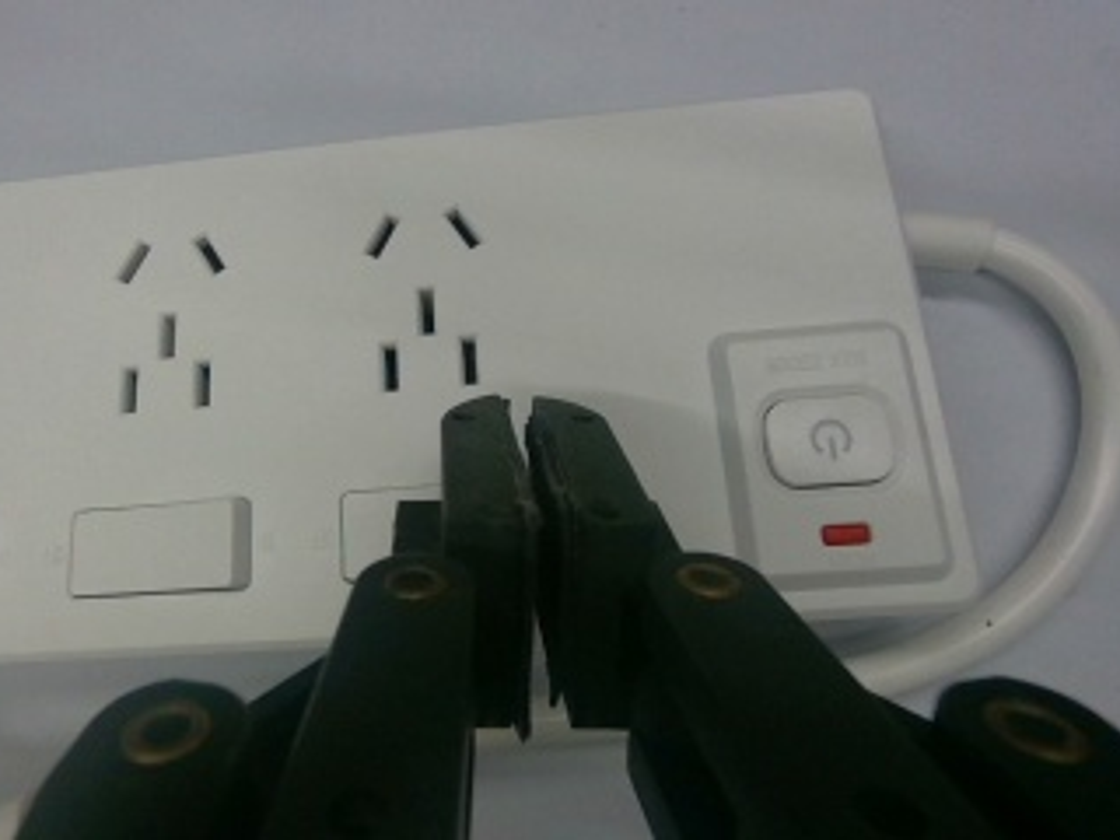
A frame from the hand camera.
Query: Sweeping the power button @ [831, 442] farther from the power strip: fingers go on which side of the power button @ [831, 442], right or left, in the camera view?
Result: Left
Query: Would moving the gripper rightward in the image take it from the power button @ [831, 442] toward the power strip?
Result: No
